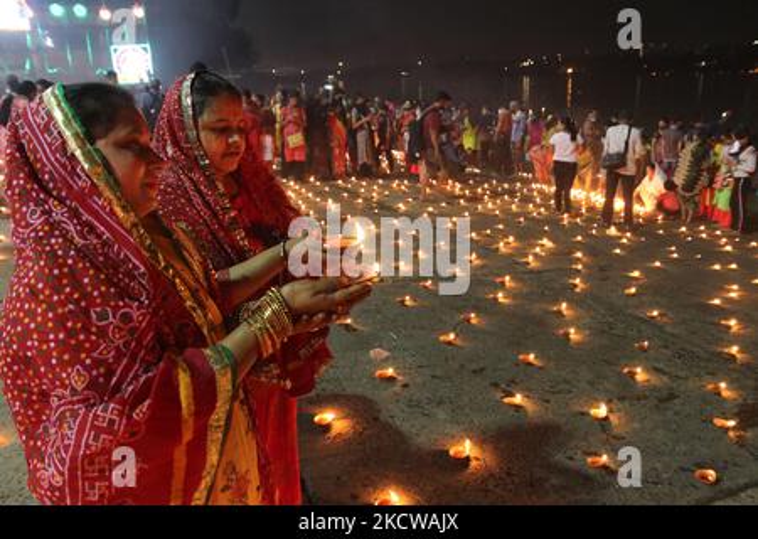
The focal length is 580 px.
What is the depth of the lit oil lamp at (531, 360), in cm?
451.4
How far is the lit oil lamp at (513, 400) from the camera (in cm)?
388.2
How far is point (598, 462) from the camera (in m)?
3.213
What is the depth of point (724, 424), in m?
3.609
